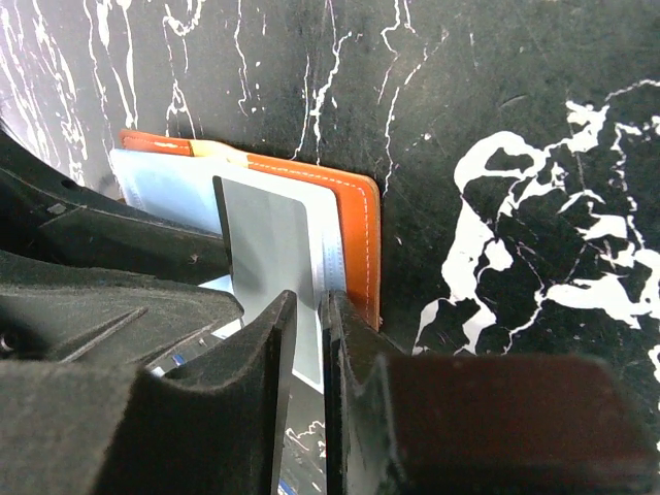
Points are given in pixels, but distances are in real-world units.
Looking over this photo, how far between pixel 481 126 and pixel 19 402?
0.096m

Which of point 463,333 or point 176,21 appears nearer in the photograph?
point 463,333

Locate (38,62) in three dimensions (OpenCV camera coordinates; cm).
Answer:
(-22.3, -14.4, 30.6)

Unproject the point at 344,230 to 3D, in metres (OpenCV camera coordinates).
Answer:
(0.005, -0.007, 0.135)

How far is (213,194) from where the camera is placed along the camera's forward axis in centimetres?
16.9

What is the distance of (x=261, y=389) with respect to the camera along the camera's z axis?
0.069 meters

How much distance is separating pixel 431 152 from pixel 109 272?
11.8cm

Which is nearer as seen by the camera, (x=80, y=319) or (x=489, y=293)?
(x=489, y=293)

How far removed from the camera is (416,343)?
0.138 m

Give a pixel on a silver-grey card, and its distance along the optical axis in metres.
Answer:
(266,243), 0.161 metres

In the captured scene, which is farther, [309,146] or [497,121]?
[309,146]

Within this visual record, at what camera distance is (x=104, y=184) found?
1.007ft

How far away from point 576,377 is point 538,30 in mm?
75

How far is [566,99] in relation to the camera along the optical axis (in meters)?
0.081

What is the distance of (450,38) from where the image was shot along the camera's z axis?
9.2 centimetres

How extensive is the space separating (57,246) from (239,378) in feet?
0.485

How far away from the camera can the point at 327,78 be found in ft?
0.396

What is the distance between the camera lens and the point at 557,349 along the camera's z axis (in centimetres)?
10.3
